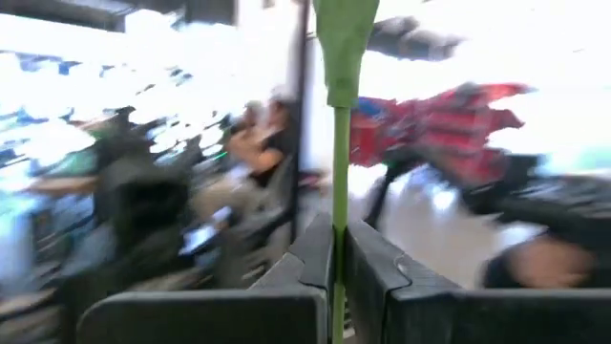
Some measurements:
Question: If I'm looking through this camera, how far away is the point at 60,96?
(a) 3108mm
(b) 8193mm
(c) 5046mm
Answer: a

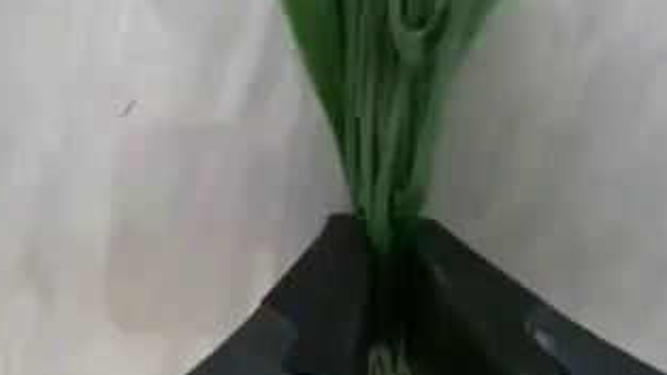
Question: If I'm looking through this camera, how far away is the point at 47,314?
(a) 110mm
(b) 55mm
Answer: a

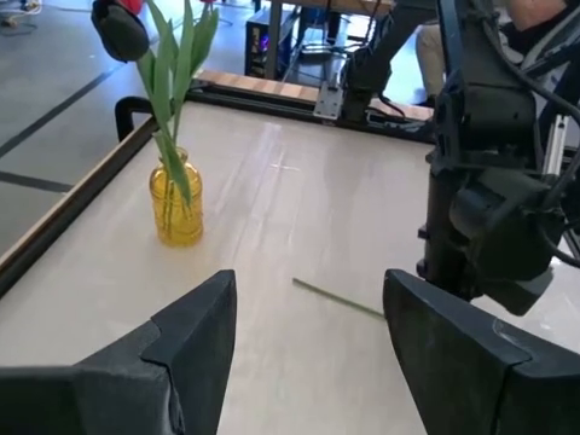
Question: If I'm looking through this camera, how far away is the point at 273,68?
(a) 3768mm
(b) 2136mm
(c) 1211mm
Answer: b

